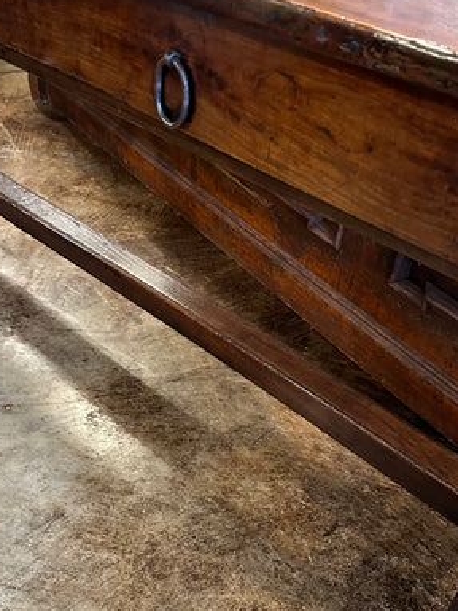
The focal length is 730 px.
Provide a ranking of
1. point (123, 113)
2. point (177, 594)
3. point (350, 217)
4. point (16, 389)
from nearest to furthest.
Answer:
point (350, 217)
point (123, 113)
point (177, 594)
point (16, 389)

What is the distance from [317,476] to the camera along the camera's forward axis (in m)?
1.33

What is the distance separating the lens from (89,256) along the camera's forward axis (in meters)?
1.32

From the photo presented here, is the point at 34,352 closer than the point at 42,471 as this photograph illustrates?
No

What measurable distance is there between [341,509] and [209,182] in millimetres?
928

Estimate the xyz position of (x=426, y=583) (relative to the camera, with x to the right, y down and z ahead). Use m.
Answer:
(0.32, 0.44, 1.15)

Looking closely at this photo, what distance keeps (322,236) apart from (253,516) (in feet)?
1.91

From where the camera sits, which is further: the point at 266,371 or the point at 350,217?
the point at 266,371

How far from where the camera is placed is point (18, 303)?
67.1 inches

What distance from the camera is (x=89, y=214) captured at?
207 cm

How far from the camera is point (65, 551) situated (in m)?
1.15

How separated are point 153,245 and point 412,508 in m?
1.01

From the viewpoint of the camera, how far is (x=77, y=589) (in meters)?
1.09

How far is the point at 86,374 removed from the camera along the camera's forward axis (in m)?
1.51

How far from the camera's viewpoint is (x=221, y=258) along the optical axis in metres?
1.96

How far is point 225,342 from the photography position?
1.17 meters

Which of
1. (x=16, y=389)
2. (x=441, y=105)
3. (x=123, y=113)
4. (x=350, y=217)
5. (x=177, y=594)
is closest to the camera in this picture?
(x=441, y=105)

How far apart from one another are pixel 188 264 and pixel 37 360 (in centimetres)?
52

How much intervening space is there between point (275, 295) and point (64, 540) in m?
0.79

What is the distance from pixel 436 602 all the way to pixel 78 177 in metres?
1.62

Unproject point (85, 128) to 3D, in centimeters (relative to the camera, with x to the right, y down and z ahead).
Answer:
(-46, -57, 237)

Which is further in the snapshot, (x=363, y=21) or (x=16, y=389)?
(x=16, y=389)

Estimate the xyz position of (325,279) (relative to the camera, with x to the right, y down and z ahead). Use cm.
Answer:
(20, -6, 154)
